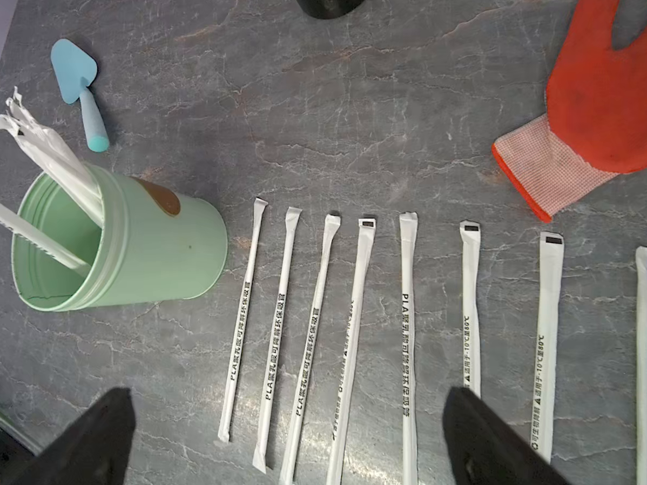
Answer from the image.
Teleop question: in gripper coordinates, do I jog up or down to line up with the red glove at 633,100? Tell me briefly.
It's up.

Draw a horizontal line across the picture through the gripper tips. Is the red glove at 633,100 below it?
No.

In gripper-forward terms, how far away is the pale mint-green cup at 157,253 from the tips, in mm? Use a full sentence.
Ignoring sideways offset, the pale mint-green cup at 157,253 is ahead of the fingertips along the gripper's pointing direction by 187mm.

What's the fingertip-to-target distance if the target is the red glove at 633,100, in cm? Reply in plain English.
Straight-line range from the fingertips to the red glove at 633,100: 31.9cm.

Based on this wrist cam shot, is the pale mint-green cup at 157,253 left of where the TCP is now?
Yes.

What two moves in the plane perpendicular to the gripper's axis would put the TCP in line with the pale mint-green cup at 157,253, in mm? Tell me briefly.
Shift 106mm left and 78mm down.

